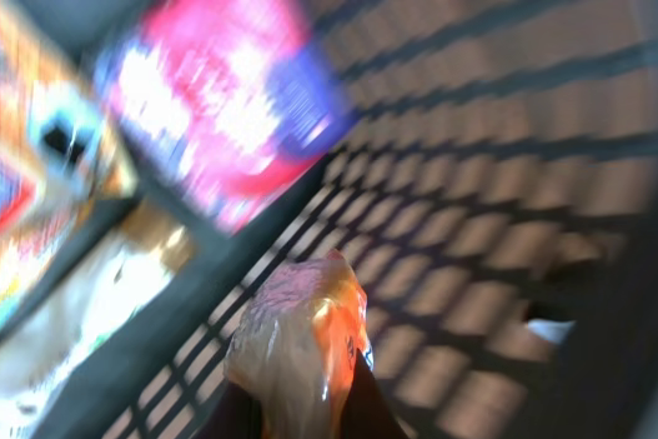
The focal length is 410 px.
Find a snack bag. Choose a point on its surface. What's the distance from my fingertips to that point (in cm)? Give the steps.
Where the fingertips would meet: at (286, 370), depth: about 9.5 cm
Snack bag: at (215, 85), depth: about 22.6 cm
Forward = object depth - fingertip depth = 22.6 - 9.5 = 13.1 cm
Right of the fingertips: about -4.1 cm
Down from the fingertips: about -11.2 cm
Total distance = sqrt(forward^2 + right^2 + down^2) = sqrt(13.1^2 + (-4.1)^2 + (-11.2)^2) = 17.7 cm
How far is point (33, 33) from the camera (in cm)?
21.6
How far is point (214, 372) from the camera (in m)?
0.26
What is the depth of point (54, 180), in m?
0.22
